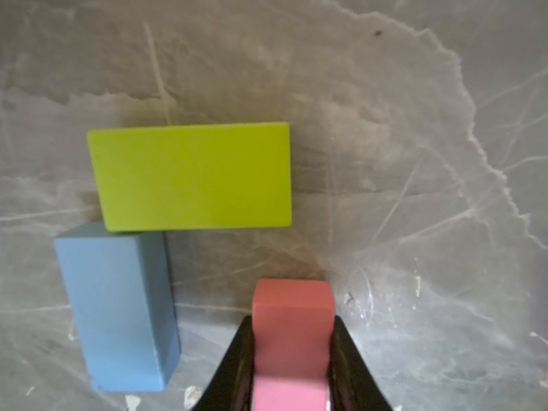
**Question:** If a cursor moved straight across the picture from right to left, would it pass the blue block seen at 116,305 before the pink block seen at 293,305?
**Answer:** no

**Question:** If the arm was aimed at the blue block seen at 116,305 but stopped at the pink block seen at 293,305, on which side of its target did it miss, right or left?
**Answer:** right

